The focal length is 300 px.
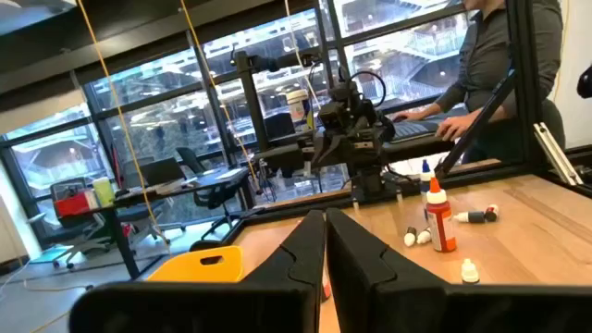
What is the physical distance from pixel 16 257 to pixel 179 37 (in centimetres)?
360.1

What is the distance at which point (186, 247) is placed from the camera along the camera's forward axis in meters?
3.249

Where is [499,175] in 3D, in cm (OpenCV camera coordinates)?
(46.6, 1.5, 68.9)

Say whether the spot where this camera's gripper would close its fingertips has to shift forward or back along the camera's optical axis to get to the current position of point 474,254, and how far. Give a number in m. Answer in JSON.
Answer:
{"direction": "forward", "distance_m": 0.329}

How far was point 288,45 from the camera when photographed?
3.165 m

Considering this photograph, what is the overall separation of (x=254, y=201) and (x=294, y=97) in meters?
1.278

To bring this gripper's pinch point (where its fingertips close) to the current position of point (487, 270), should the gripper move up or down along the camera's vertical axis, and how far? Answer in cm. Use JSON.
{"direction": "down", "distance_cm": 11.7}

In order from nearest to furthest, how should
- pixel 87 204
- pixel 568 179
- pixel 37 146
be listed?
pixel 568 179, pixel 87 204, pixel 37 146

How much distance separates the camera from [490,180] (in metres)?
0.692

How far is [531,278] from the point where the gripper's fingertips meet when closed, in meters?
0.391

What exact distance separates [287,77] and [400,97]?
48.65 inches

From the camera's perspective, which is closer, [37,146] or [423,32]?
[423,32]

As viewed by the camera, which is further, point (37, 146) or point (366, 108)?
point (37, 146)

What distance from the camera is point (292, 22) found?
10.187ft

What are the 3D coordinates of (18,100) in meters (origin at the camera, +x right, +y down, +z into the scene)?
(-3.317, -0.812, 3.502)

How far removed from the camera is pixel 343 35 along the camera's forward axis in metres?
3.118

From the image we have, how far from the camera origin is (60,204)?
2.419m

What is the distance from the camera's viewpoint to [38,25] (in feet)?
10.305

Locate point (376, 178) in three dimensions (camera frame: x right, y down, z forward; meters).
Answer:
(0.192, 0.022, 0.743)

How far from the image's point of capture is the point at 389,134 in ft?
3.156

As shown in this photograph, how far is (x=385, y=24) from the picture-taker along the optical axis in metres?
3.041

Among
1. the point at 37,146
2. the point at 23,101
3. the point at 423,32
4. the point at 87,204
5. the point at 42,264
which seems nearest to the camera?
the point at 87,204

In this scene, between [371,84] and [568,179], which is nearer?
[568,179]

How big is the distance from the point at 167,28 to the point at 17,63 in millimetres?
1823

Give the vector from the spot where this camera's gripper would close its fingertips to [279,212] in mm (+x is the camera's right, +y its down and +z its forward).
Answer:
(-61, 99, 708)

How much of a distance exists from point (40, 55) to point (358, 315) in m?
4.429

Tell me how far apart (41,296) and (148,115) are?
7.054ft
